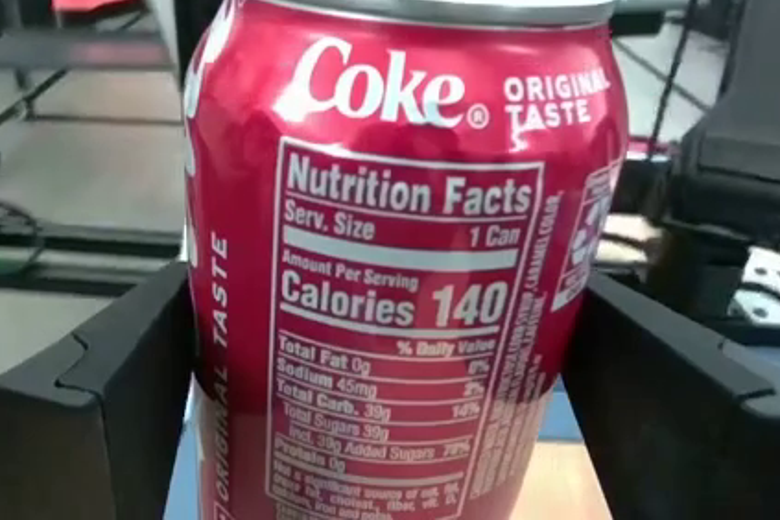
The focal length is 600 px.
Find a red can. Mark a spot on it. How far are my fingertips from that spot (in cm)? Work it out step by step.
Where the fingertips would meet: at (381, 295), depth ≈ 10.9 cm
Red can: at (410, 115), depth ≈ 6.7 cm
Forward = object depth - fingertip depth = 6.7 - 10.9 = -4.2 cm
Right of the fingertips ≈ -0.1 cm
Down from the fingertips ≈ -2.7 cm
Distance = sqrt(forward^2 + right^2 + down^2) = sqrt((-4.2)^2 + (-0.1)^2 + (-2.7)^2) = 5.0 cm
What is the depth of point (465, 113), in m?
0.067
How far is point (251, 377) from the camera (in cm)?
8.4
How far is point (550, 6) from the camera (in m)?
0.069
